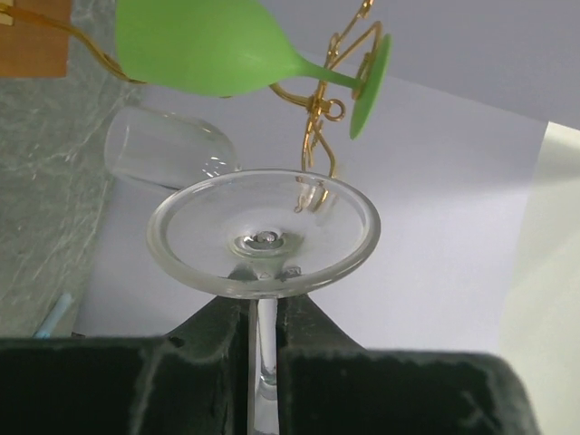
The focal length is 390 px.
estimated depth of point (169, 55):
9.7 inches.
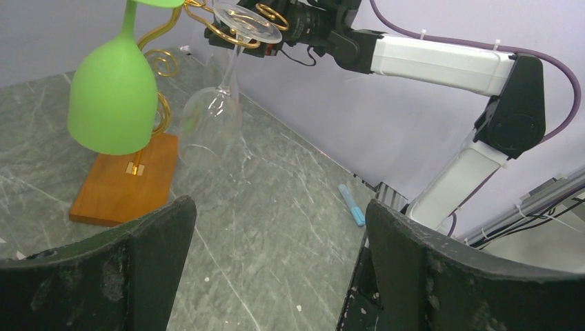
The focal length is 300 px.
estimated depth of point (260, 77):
33.6 inches.
